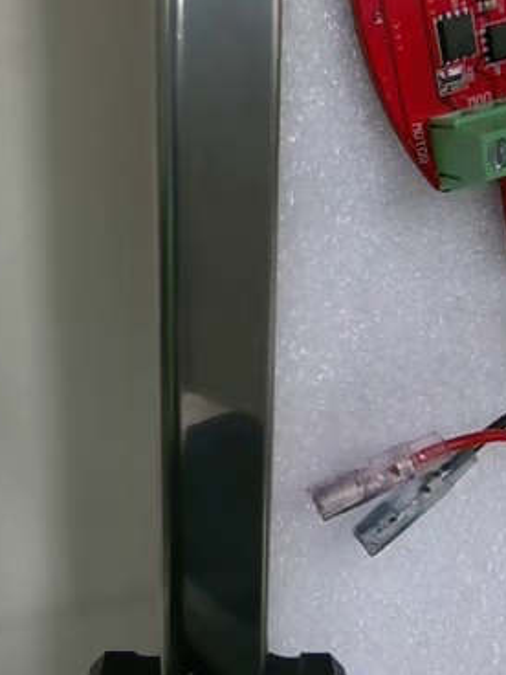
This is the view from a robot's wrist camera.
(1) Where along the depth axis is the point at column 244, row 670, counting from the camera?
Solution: about 0.090 m
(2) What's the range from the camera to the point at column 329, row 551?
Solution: about 0.158 m
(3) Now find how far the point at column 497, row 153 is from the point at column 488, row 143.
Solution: about 0.004 m
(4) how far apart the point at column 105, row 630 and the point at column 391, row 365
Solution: about 0.081 m
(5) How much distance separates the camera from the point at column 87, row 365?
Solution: about 0.136 m
